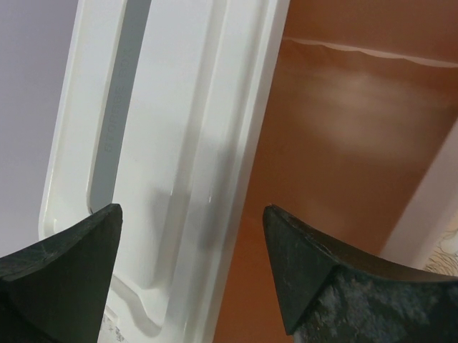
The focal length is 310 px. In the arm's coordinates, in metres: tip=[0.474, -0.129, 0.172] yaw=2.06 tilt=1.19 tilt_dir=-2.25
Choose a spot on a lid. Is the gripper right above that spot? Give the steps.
Lid: pixel (210, 41)
Going straight down, the gripper lands at: (196, 213)
Offset right in the image ~ 0.014 m
Offset up in the image ~ 0.083 m
Image right, in the arm's axes = (cos(yaw), sin(yaw)) = (cos(2.06), sin(2.06)) = (-0.470, 0.883)
Image up, in the arm's axes = (-sin(yaw), cos(yaw)) = (-0.883, -0.470)
Move = offset right * image right + offset up * image up = 0.014 * (-0.470, 0.883) + 0.083 * (-0.883, -0.470) = (-0.080, -0.027) m
Goal = tip + move = (0.474, -0.129) + (-0.080, -0.027) = (0.394, -0.156) m
Distance to move = sqrt((-0.080)**2 + (-0.027)**2) = 0.084 m
Lined up (within 0.02 m)? 0.084 >= 0.02, so no
